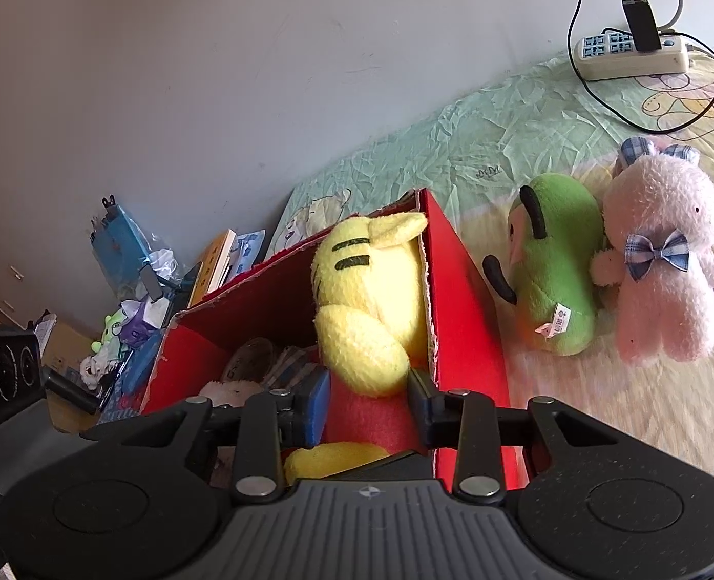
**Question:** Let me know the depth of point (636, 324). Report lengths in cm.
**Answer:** Approximately 17.6 centimetres

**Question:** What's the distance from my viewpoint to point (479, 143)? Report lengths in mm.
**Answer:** Approximately 462 millimetres

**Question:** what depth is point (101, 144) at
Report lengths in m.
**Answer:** Approximately 0.709 metres

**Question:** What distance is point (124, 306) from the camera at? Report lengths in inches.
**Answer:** Approximately 31.7 inches

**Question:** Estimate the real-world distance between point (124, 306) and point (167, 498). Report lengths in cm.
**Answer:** Approximately 92.7 centimetres

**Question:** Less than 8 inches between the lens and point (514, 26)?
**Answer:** No

